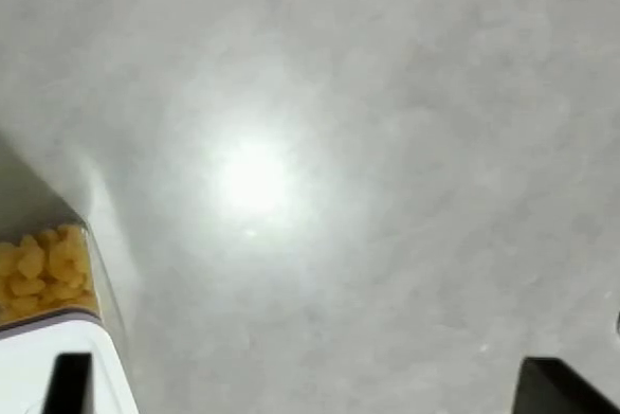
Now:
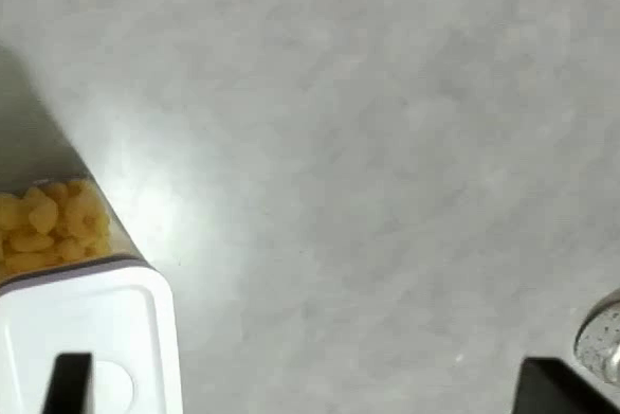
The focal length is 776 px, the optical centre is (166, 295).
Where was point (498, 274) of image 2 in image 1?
[512, 266]
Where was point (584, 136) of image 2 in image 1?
[587, 124]
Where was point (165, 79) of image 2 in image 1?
[132, 129]
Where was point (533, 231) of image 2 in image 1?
[544, 222]
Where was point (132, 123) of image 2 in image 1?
[109, 170]
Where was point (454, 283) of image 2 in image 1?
[463, 278]
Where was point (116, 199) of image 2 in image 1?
[104, 236]
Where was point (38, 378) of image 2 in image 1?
out of view
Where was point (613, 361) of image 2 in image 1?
out of view
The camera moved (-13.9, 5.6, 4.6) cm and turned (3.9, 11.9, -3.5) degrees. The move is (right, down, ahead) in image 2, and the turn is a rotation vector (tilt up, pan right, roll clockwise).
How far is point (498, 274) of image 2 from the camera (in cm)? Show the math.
In image 1: (512, 266)
Lens distortion: small
Without the rotation = (512, 266) rotated by (-3.9, -11.9, 3.5) degrees = (332, 334)
Parallax in x = 332 - 498 = -166 px
Pixels from centre = 332 - 166 = 166 px
Depth = (focal length * move right - pixels from centre * move ahead) / parallax = (776 * (-13.9) - 166 * 4.6) / (-166) = (-10786.4 - 763.6) / (-166) = -11550 / (-166) = 69.6 cm
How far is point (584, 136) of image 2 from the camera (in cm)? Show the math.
In image 1: (587, 124)
Lens distortion: small
Without the rotation = (587, 124) rotated by (-3.9, -11.9, 3.5) degrees = (401, 209)
Parallax in x = 401 - 584 = -183 px
Pixels from centre = 401 - 166 = 235 px
Depth = (focal length * move right - pixels from centre * move ahead) / parallax = (776 * (-13.9) - 235 * 4.6) / (-183) = (-10786.4 - 1081) / (-183) = -11867.4 / (-183) = 64.8 cm
